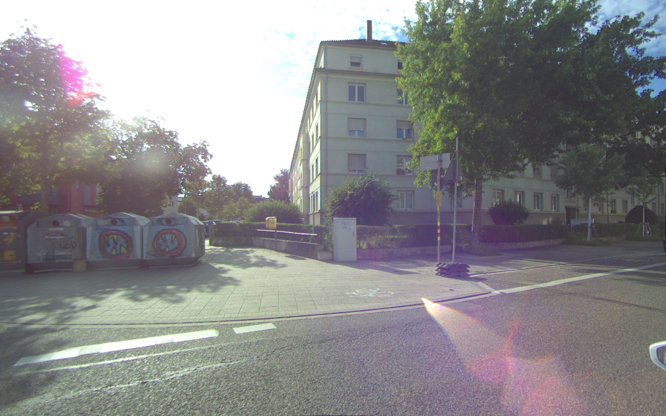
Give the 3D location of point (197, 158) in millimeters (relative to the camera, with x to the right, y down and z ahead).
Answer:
(-8465, -3065, 20947)

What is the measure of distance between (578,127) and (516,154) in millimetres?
2128

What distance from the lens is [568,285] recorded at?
7.13 meters

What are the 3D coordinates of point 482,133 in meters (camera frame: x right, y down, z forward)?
(5.14, -2.60, 11.96)

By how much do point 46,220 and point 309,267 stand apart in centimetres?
774

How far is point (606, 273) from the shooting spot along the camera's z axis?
28.2 feet

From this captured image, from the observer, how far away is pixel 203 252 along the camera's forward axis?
13140mm

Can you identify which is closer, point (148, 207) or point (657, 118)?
point (148, 207)

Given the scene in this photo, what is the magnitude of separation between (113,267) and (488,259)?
39.6 feet

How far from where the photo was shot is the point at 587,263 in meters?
11.0

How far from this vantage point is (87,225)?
9931 mm

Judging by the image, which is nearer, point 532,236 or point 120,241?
point 120,241

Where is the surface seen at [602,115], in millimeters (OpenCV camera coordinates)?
(8721, -2989, 11147)

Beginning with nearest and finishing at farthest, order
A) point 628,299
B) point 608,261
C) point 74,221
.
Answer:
point 628,299, point 74,221, point 608,261

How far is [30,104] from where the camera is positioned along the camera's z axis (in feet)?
35.3

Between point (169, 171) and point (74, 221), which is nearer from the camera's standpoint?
point (74, 221)

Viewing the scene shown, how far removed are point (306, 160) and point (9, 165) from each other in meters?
25.4

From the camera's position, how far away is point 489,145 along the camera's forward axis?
40.5ft

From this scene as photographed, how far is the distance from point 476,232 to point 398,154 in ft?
50.0

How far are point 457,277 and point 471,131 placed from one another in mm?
6855

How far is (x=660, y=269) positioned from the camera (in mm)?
9396

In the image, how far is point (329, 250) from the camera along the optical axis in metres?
11.8

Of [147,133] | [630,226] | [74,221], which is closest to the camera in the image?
[74,221]
